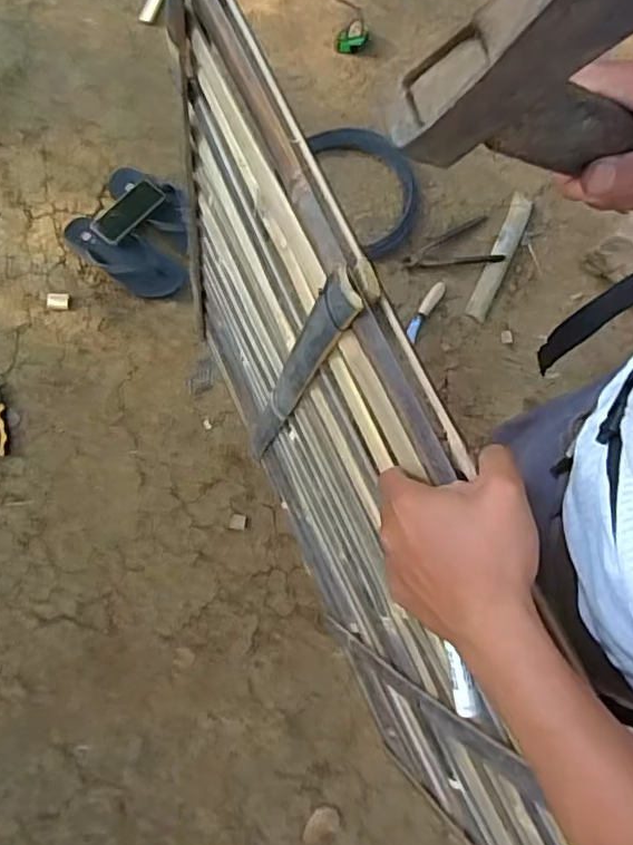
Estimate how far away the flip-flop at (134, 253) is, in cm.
135.5
